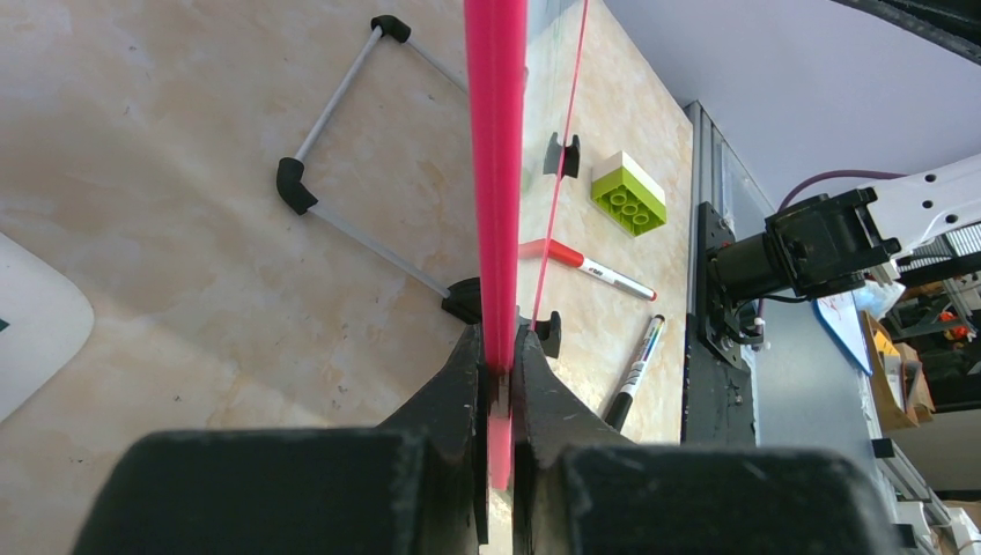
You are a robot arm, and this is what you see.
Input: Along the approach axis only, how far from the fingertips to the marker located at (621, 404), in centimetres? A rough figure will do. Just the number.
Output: 7
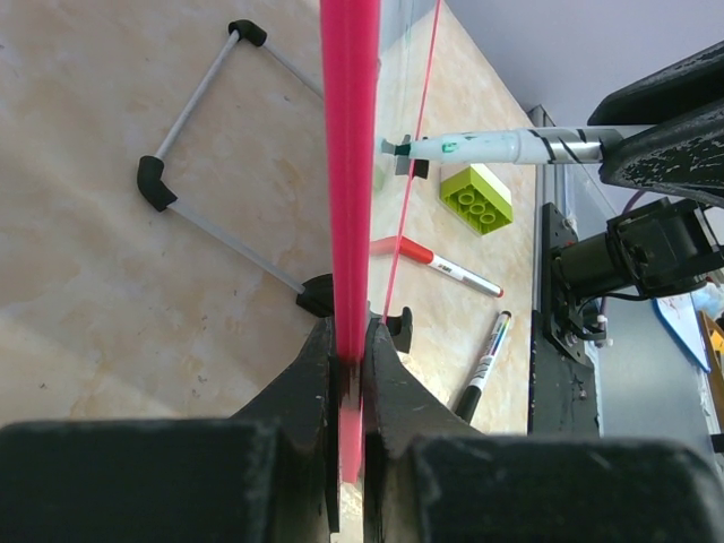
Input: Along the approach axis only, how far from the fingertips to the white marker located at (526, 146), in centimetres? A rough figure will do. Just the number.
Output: 3
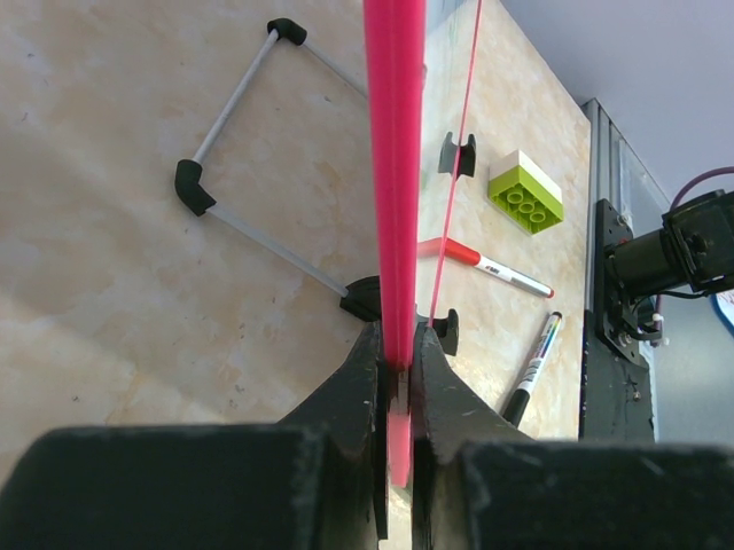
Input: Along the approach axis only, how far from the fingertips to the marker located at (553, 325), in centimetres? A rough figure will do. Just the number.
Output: 15
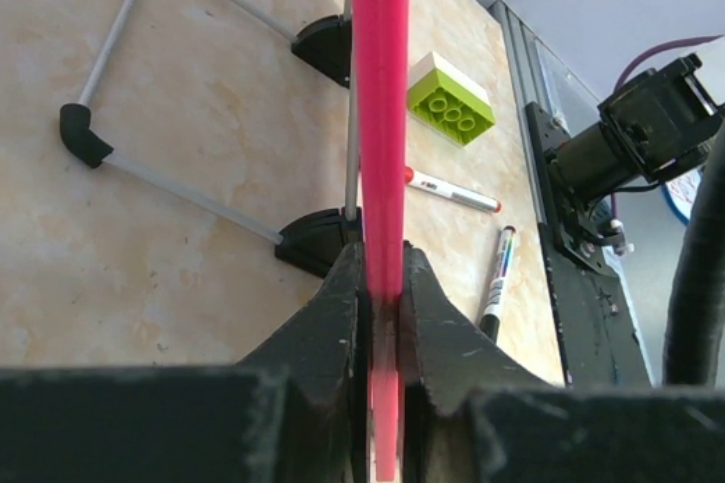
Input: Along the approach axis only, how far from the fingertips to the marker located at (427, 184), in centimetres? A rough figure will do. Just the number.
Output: 17
